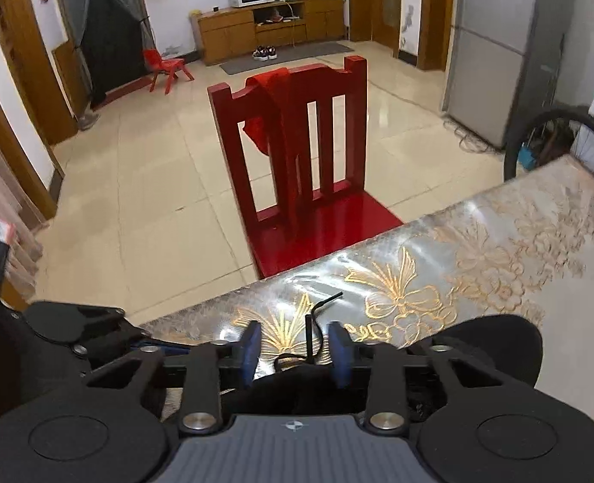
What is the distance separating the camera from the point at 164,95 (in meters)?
2.618

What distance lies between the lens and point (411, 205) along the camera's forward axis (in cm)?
142.1

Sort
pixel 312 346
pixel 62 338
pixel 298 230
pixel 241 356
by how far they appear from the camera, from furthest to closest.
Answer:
pixel 298 230
pixel 312 346
pixel 62 338
pixel 241 356

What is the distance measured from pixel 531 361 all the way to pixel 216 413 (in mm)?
219

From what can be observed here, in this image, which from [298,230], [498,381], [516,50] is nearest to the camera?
[498,381]

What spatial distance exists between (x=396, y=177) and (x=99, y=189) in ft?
5.747

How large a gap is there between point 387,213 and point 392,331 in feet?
1.970

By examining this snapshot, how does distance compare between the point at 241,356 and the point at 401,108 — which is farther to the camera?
the point at 401,108

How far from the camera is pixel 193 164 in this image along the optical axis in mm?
1775

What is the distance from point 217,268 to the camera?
1.272 metres

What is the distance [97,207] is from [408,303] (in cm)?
185.1

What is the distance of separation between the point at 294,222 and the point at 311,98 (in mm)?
305

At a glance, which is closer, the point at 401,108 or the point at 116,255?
the point at 116,255

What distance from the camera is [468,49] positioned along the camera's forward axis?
4.818 feet

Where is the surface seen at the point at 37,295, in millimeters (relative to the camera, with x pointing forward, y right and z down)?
(1205, -1313, 262)

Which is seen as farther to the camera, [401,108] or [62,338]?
[401,108]

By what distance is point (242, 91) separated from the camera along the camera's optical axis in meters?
0.591

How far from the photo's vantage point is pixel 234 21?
9.102 feet

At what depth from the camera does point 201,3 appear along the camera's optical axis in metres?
2.653

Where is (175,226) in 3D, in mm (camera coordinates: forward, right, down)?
(1447, -578, -74)

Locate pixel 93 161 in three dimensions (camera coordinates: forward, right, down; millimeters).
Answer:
(1972, -1504, -604)

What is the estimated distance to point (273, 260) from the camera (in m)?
0.759

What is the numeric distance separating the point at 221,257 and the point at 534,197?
3.793 feet
